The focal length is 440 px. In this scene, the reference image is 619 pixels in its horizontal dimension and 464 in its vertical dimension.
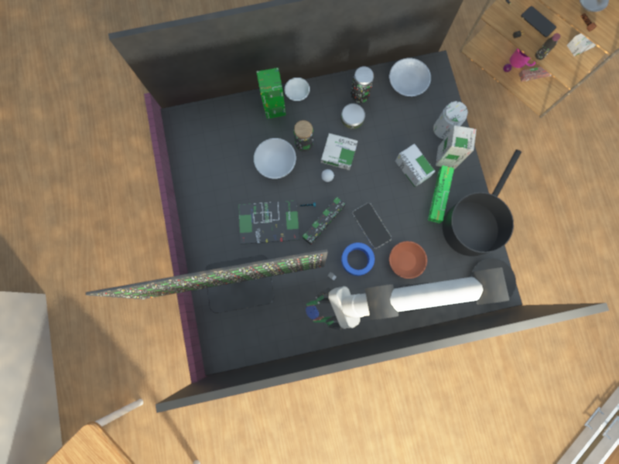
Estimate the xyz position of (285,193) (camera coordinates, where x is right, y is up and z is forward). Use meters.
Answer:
(-0.086, 0.136, 1.556)

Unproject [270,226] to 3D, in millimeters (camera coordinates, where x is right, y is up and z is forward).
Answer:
(-136, 20, 1524)

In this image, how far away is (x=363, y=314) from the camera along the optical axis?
108.5 cm

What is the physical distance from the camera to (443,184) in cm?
151.5

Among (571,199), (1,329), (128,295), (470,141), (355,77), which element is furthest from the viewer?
(571,199)

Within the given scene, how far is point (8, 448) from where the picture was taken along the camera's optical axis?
1677 mm

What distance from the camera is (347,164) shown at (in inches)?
60.61

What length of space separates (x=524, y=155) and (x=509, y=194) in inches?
8.88

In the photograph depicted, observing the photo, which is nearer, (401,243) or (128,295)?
(128,295)

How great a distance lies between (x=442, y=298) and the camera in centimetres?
101.0

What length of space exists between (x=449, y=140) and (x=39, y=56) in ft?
7.251

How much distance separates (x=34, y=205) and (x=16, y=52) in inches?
33.90

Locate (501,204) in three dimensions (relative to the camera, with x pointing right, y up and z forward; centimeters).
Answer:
(63.1, 9.1, 144.7)

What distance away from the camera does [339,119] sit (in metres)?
1.604

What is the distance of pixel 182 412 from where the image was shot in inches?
79.66

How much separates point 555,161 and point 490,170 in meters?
0.334

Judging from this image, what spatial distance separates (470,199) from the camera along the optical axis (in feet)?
4.955

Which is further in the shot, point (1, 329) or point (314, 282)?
point (1, 329)

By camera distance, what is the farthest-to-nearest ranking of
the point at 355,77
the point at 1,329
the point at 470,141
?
the point at 1,329 → the point at 355,77 → the point at 470,141

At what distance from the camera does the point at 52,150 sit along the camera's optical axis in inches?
88.78

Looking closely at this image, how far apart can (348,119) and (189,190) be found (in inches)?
24.38

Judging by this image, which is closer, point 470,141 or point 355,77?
point 470,141

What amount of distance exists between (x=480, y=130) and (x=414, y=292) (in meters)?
1.536
